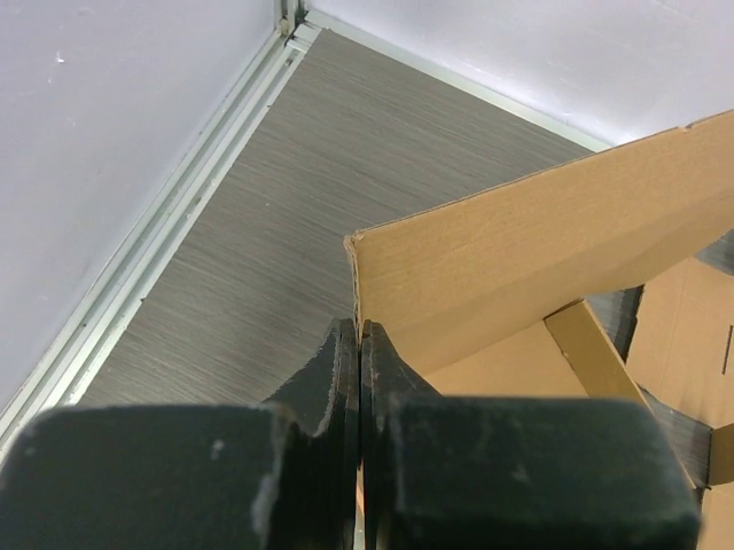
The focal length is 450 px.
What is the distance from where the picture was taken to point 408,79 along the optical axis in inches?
21.22

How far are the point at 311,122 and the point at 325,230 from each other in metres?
0.133

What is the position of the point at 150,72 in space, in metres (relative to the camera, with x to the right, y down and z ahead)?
(-0.195, -0.184, 0.401)

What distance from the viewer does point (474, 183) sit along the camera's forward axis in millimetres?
505

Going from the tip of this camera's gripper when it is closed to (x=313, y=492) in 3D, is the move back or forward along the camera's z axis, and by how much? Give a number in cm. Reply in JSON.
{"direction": "back", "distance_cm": 9.7}

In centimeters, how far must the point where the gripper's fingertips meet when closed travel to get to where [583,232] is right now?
11.2

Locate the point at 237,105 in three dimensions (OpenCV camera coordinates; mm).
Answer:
(-151, -199, 520)

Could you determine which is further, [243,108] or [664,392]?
[243,108]

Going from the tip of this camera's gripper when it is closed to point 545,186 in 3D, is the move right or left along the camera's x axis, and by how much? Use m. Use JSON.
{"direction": "right", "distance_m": 0.065}

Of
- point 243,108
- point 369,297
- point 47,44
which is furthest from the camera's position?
point 243,108

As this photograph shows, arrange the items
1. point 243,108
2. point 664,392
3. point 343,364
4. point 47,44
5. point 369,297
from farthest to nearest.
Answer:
point 243,108, point 664,392, point 47,44, point 369,297, point 343,364

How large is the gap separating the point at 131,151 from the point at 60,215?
0.092 meters

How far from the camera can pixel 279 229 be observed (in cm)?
45.8

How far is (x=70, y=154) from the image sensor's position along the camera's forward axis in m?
0.356

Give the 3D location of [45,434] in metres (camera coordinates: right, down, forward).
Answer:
(-0.024, 0.012, 0.033)

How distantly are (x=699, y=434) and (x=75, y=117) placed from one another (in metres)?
0.635

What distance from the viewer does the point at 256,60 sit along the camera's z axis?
551 mm

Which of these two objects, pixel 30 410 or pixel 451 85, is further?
pixel 451 85

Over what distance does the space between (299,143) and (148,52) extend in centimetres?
16.5

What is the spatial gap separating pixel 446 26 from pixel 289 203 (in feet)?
0.930

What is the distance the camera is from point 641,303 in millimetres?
478

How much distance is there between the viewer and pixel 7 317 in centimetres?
37.2

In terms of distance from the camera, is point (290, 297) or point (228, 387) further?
point (290, 297)

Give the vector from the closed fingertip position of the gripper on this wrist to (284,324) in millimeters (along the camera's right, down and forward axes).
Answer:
(-76, 27, 280)

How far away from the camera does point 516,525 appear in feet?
0.095

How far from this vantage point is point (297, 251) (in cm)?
45.3

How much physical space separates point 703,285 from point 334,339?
0.540 meters
